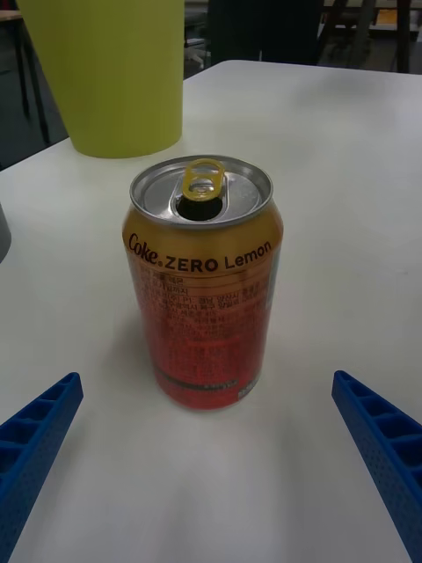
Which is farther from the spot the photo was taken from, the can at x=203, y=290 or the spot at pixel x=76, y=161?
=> the spot at pixel x=76, y=161
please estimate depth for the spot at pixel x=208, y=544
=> 5.8 in
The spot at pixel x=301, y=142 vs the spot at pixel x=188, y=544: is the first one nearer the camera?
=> no
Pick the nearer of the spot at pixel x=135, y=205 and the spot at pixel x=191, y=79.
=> the spot at pixel x=135, y=205
